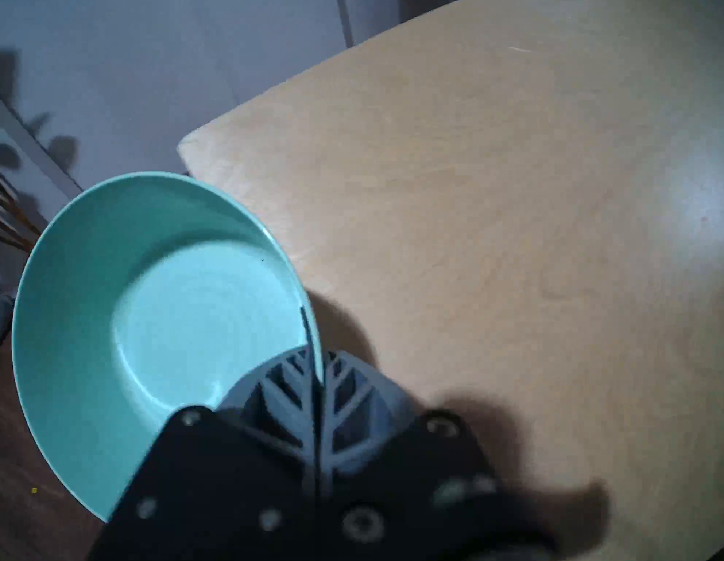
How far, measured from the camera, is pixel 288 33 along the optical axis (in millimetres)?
1224

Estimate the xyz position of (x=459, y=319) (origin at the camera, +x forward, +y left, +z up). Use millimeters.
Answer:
(181, -49, -19)

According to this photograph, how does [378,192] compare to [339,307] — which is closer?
[339,307]

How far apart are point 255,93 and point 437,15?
1.16 m

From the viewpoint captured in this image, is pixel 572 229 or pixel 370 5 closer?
pixel 572 229

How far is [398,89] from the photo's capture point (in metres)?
0.29

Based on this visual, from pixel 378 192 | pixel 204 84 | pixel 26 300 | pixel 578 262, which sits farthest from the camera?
pixel 204 84

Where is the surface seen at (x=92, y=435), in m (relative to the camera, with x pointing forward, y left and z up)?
(0.137, 0.118, -0.072)

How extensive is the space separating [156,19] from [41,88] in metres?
0.50

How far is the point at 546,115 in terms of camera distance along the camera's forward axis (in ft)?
0.81

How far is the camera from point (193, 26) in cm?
113.9

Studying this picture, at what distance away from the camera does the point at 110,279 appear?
0.16 metres

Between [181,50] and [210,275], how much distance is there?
148.5 cm

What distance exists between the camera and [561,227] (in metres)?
0.20

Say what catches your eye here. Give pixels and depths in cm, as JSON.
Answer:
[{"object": "mint-green round bowl", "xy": [157, 323], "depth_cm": 16.3}, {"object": "pale wooden worktop", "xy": [511, 193], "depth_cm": 21.7}]

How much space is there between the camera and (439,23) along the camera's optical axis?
34.9cm

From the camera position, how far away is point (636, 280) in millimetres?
177

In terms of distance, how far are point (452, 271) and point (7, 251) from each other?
5.358 ft
